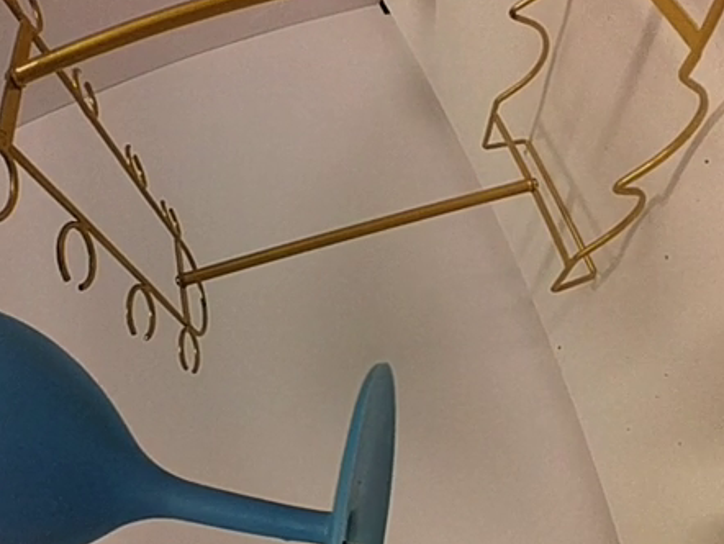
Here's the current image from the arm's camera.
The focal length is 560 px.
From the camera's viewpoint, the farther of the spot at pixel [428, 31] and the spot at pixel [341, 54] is the spot at pixel [341, 54].
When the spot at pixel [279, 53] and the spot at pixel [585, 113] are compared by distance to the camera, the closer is the spot at pixel [585, 113].
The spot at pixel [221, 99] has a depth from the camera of 83.2 centimetres.
